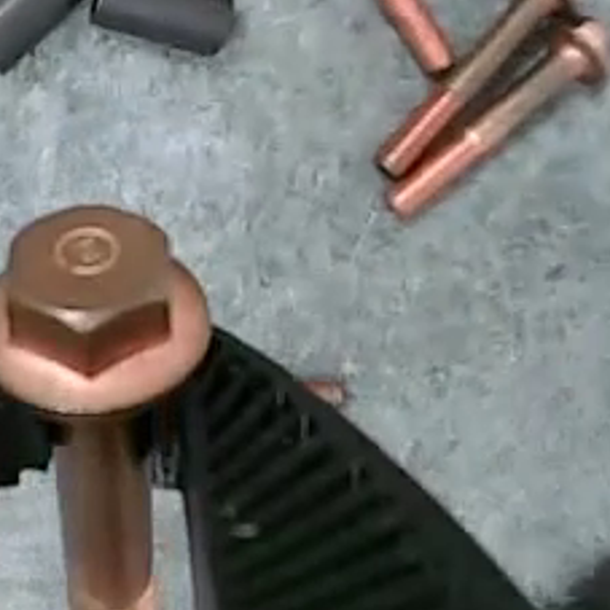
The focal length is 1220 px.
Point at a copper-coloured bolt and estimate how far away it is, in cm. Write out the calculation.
Pixel: (579, 57)
Opposite edges: (388, 195), (608, 36)
Span in the image = sqrt((608 - 388)^2 + (195 - 36)^2) = 271 px
True span ≈ 7.1 cm
Distance = focal length * true span / span in the image = 1220 * 7.1 / 271 = 32.0 cm
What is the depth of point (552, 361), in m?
0.333
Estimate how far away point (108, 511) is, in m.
0.127
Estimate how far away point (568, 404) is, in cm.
33.2
